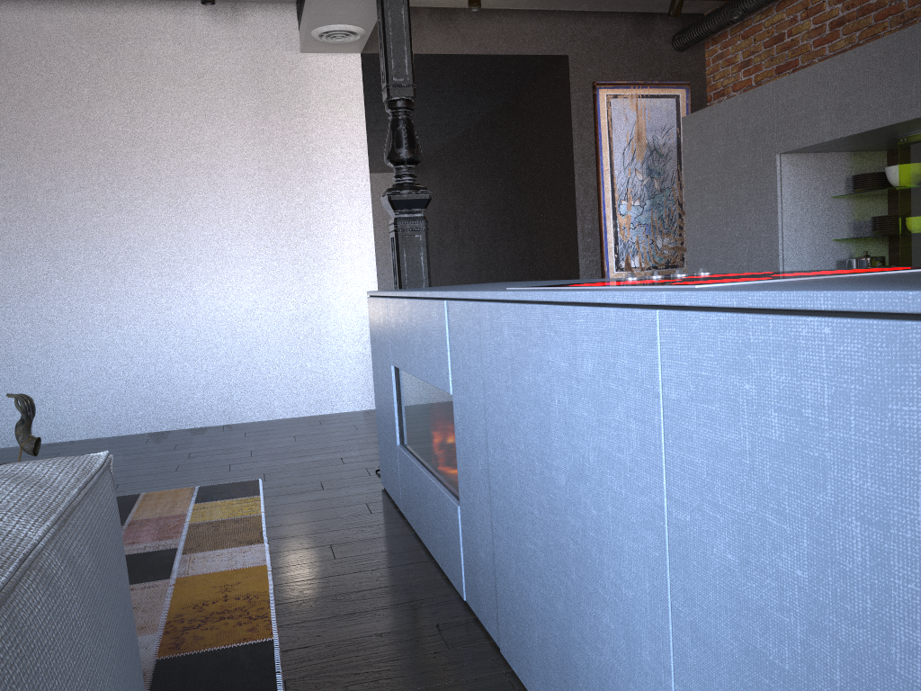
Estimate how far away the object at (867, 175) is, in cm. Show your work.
Edges: (852, 177), (885, 174)
Real size ≈ 17.7 cm
Apparent size = √((885 − 852)² + (177 − 174)²) = 33 px
Focal length ≈ 800 px
Distance from the camera = focal length × real size ÷ apparent size = 800 × 17.7 ÷ 33 = 429.1 cm
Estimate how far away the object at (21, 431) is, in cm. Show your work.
Edges: (19, 393), (31, 455)
Real size ≈ 18.0 cm
Apparent size = √((31 − 19)² + (455 − 393)²) = 63 px
Distance from the camera = focal length × real size ÷ apparent size = 800 × 18.0 ÷ 63 = 228.6 cm
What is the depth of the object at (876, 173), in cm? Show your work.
Edges: (853, 175), (885, 173)
Real size ≈ 17.2 cm
Apparent size = √((885 − 853)² + (175 − 173)²) = 32 px
Distance from the camera = focal length × real size ÷ apparent size = 800 × 17.2 ÷ 32 = 430.0 cm
